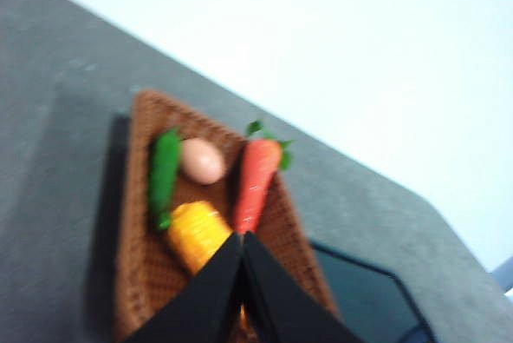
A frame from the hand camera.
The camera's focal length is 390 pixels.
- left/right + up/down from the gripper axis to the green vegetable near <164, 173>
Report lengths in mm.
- Move the gripper 78 millimetres to the left and 90 millimetres down.
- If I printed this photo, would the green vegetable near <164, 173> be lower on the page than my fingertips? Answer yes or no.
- No.
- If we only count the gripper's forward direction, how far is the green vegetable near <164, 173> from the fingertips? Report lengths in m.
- 0.251 metres along the approach axis.
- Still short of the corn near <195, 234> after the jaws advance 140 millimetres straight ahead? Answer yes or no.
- Yes.
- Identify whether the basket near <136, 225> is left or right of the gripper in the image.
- Hmm, left.
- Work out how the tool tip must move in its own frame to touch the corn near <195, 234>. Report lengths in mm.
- The hand-frame displacement from the fingertips to the corn near <195, 234> is 39 millimetres to the left, 109 millimetres down and 172 millimetres forward.
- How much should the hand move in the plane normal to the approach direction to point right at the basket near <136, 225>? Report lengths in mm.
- In the tool frame, pointing the fingers straight at the basket near <136, 225> calls for a shift of 73 millimetres to the left and 72 millimetres down.
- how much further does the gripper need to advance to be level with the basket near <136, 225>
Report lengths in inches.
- Something like 5.0 inches.
